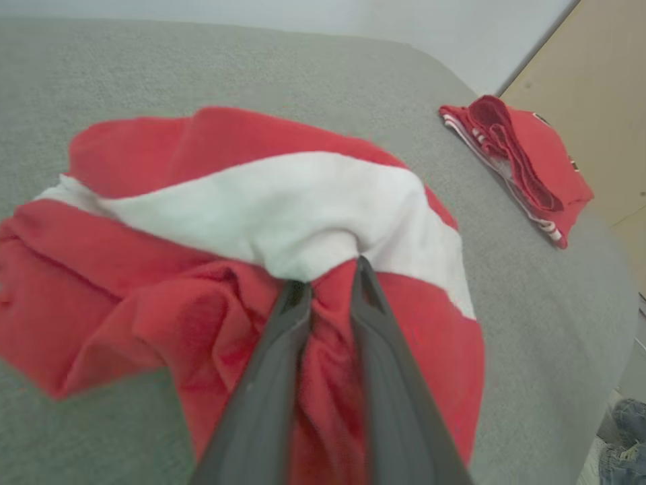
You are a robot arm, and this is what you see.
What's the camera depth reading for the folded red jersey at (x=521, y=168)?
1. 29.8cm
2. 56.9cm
1. 29.8cm
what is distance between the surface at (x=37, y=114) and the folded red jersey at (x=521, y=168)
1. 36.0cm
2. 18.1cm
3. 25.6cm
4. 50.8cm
1. 36.0cm
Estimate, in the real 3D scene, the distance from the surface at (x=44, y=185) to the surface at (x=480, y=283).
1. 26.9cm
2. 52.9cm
1. 26.9cm
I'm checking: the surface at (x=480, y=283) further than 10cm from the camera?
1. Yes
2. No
1. Yes
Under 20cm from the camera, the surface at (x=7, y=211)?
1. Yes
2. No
1. Yes
